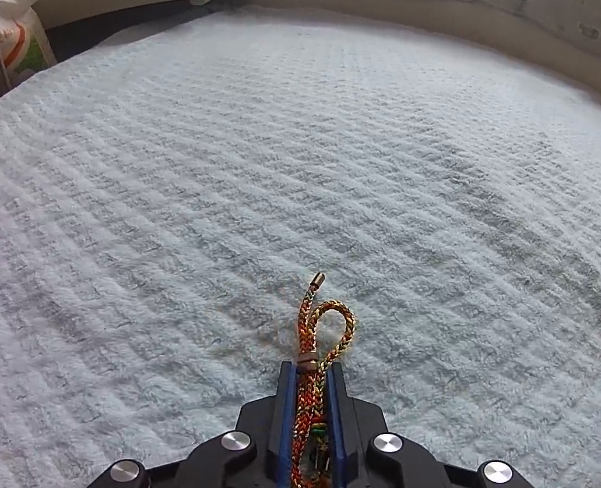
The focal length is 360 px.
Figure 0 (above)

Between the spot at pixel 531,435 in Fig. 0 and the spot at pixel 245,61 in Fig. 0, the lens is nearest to the spot at pixel 531,435 in Fig. 0.
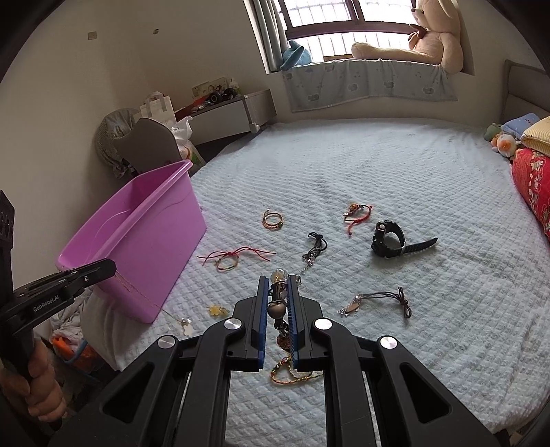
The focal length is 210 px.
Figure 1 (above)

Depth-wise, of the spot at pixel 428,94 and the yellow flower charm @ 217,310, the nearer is the yellow flower charm @ 217,310.
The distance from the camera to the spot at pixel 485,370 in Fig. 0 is 4.9 in.
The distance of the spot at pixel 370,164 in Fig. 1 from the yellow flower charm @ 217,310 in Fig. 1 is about 23.5 in.
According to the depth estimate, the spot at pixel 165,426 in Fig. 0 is 4.0 in from the camera.
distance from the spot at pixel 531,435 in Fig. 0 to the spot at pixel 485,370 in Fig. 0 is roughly 1.3 in
